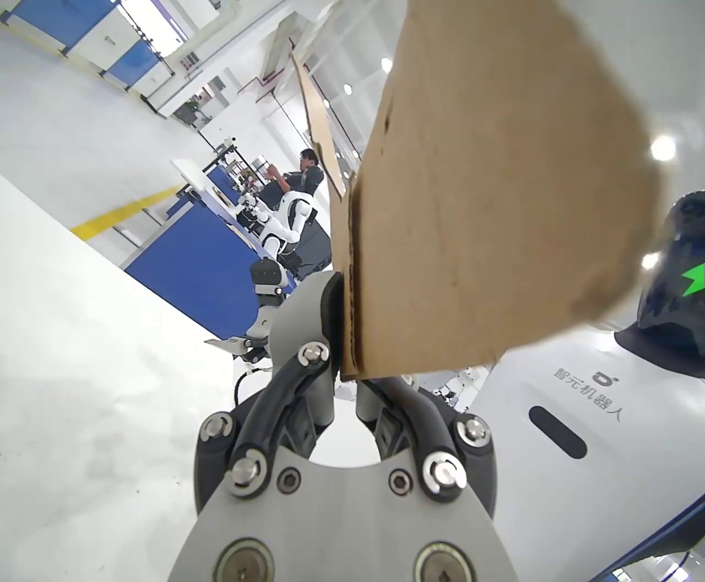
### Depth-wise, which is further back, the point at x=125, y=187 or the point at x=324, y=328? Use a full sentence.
Of the point at x=125, y=187 and the point at x=324, y=328, the one farther from the camera is the point at x=125, y=187.

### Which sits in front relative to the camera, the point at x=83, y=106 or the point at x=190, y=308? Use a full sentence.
Looking at the point at x=83, y=106 and the point at x=190, y=308, what sits nearer the lens is the point at x=190, y=308.

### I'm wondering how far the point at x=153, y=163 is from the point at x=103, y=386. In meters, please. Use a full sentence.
The 3D distance between the point at x=103, y=386 and the point at x=153, y=163 comes to 4.085 m.

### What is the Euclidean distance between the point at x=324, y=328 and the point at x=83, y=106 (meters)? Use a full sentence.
The estimated distance from the point at x=83, y=106 to the point at x=324, y=328 is 4.144 m.

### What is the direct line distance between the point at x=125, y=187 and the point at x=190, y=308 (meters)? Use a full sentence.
From the point at x=125, y=187 to the point at x=190, y=308 it is 2.056 m.

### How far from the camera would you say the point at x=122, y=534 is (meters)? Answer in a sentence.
The distance between the camera and the point at x=122, y=534 comes out to 0.235 m.

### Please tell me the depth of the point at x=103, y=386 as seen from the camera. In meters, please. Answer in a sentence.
The distance between the camera and the point at x=103, y=386 comes out to 0.327 m.

